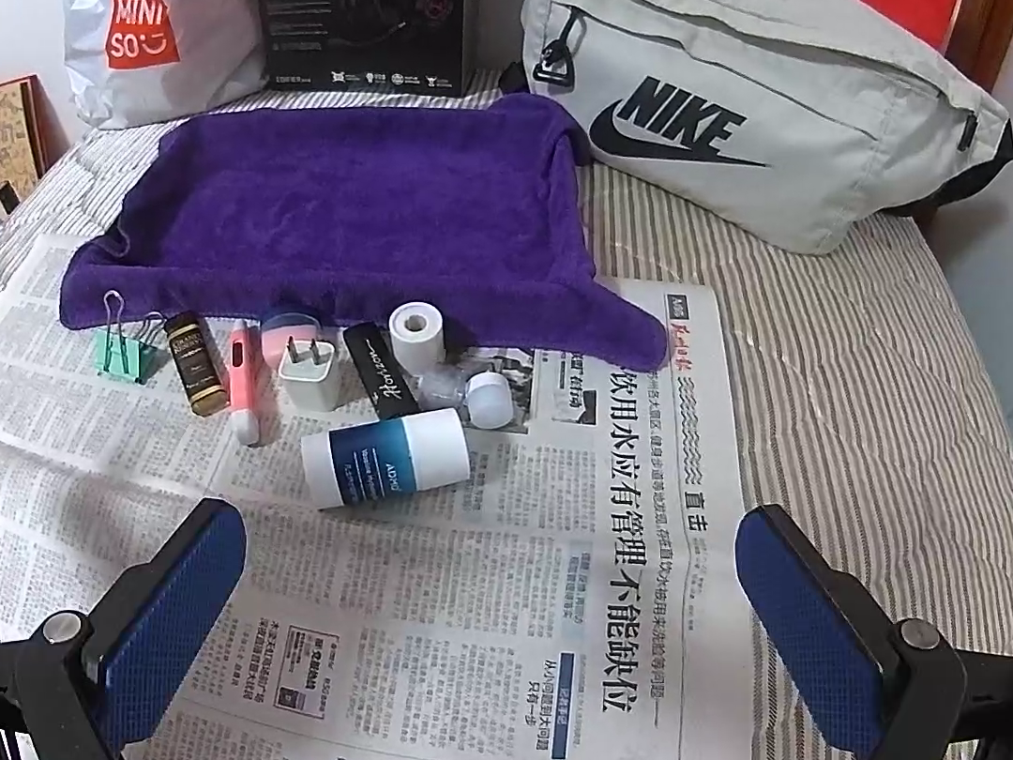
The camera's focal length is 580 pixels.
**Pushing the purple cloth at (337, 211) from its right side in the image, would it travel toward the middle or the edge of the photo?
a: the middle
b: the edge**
b

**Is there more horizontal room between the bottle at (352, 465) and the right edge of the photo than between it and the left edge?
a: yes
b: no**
a

